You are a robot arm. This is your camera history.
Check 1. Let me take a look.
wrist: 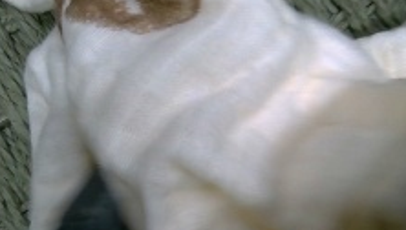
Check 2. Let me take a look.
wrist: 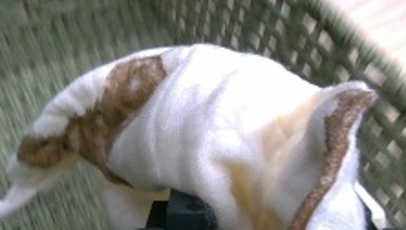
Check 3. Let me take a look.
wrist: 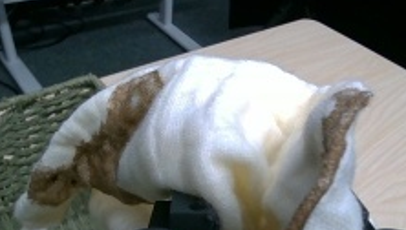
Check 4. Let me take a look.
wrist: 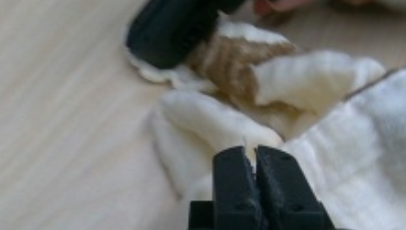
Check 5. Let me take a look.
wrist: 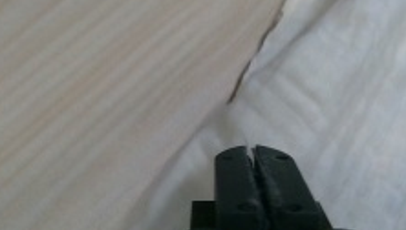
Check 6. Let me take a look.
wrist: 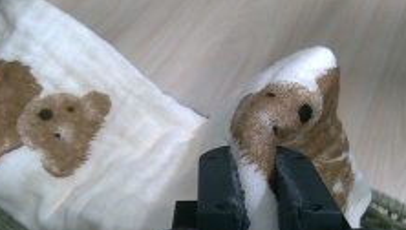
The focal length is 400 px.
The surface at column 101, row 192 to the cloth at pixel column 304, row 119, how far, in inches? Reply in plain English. About 3 inches.
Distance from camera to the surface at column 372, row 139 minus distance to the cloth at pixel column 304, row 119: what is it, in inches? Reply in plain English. The surface at column 372, row 139 is farther by 8 inches.
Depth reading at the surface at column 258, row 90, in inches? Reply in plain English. About 5 inches from the camera.
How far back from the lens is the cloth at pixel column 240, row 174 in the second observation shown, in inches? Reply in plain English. Looks like 3 inches.
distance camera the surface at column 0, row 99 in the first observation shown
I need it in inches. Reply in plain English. Depth: 5 inches.
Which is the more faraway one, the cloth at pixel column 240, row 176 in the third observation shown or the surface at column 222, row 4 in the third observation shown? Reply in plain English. Farther: the surface at column 222, row 4 in the third observation shown
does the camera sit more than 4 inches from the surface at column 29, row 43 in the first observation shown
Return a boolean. True
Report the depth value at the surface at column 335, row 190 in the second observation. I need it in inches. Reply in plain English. I'd say 3 inches.
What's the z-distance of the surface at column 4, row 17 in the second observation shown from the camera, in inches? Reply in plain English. I'd say 11 inches.
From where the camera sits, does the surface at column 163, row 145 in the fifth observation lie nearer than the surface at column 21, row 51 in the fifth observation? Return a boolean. True
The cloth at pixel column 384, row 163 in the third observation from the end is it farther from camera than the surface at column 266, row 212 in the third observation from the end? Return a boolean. True
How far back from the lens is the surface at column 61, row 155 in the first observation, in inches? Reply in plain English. The camera is 3 inches from the surface at column 61, row 155 in the first observation.
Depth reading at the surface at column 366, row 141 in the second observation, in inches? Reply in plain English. I'd say 7 inches.
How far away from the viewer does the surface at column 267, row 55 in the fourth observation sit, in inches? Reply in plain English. Estimated at 7 inches.
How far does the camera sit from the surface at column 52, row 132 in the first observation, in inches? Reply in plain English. Somewhere near 3 inches.
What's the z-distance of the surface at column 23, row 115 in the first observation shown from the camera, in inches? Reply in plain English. Looks like 5 inches.
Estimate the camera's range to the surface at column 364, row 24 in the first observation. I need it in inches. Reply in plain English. That's 5 inches.
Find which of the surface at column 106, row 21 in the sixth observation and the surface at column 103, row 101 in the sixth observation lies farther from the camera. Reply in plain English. The surface at column 106, row 21 in the sixth observation lies farther out.
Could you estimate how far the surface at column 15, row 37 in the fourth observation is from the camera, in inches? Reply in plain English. That's 9 inches.
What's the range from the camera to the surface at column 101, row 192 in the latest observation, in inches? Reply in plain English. The surface at column 101, row 192 in the latest observation sits about 5 inches away.
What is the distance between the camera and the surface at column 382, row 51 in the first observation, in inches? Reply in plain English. The surface at column 382, row 51 in the first observation sits about 4 inches away.
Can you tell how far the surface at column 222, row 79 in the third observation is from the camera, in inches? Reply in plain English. Somewhere near 4 inches.
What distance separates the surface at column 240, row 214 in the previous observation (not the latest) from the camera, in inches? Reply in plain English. 3 inches or so.
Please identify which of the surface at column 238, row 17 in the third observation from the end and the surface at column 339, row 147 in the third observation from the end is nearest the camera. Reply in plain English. Closer: the surface at column 339, row 147 in the third observation from the end
